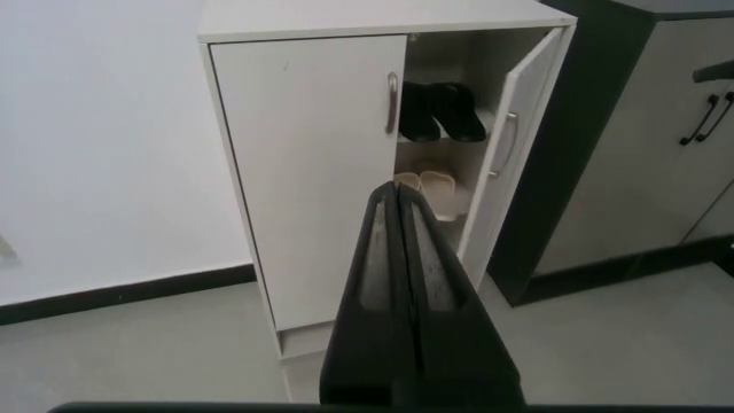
range to the black slippers near 442,109 ... 29.9 inches
range to the white slippers near 436,182 ... 36.0 inches
the point at 102,121 camera range ... 29.5 inches
shallower of the point at 174,326 and the point at 86,163 ... the point at 86,163
the point at 513,301 range from camera ... 42.9 inches
